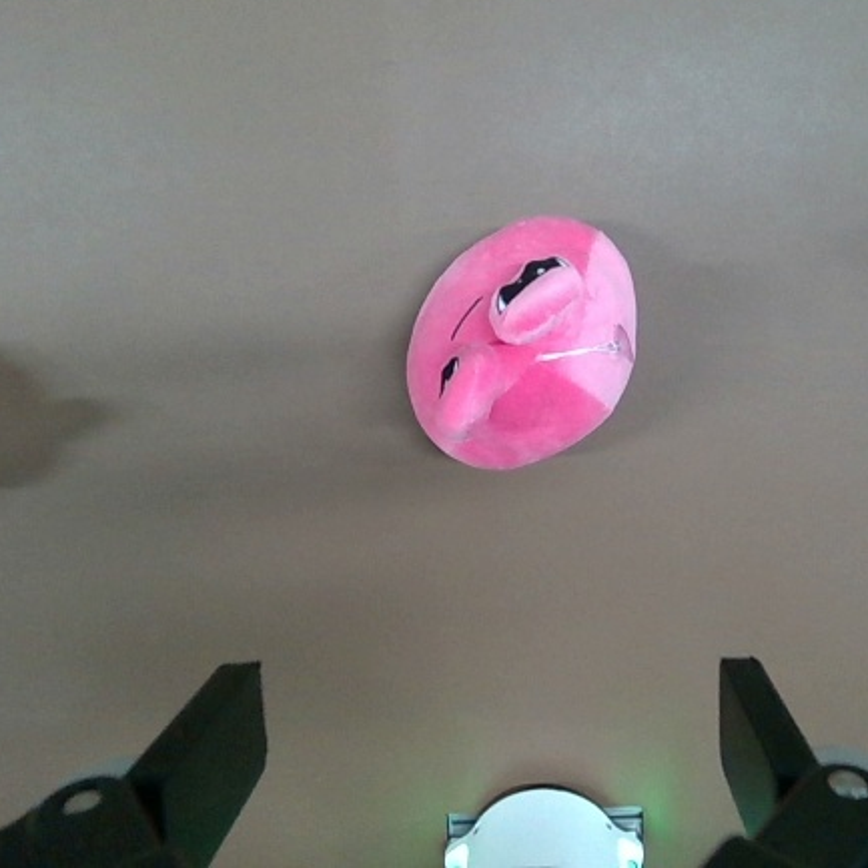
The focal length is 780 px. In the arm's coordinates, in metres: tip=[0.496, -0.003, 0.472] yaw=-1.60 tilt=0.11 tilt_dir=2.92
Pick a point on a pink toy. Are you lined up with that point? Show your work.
Pink toy: at (522, 341)
Spot straight below the gripper: (532, 367)
Gap right in the image: about -0.006 m
Gap up in the image: about 0.021 m
Image right, in the arm's axes = (cos(yaw), sin(yaw)) = (cos(-1.60), sin(-1.60)) = (-0.029, -1.000)
Image up, in the arm's axes = (-sin(yaw), cos(yaw)) = (1.000, -0.029)
Move = gap right * image right + gap up * image up = -0.006 * (-0.029, -1.000) + 0.021 * (1.000, -0.029) = (0.021, 0.005) m
New position = tip + move = (0.496, -0.003) + (0.021, 0.005) = (0.517, 0.002) m
Distance to move = sqrt(0.021^2 + 0.005^2) = 0.022 m
Lined up (within 0.02 m)? 0.022 >= 0.02, so no
